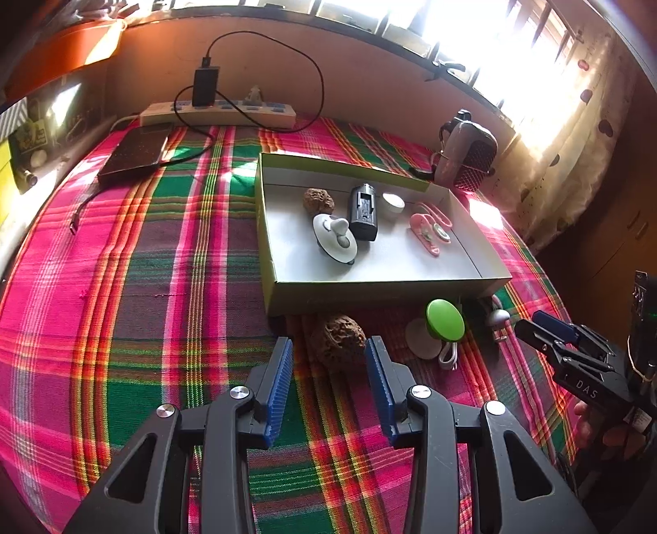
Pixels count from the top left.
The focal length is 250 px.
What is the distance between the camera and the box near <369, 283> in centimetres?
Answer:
14.4
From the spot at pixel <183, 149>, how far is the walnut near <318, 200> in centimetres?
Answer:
19.7
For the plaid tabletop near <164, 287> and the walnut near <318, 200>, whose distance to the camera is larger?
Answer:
walnut
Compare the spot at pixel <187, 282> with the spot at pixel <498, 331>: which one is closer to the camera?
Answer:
spot at pixel <187, 282>
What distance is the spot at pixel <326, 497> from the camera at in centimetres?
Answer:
9.5
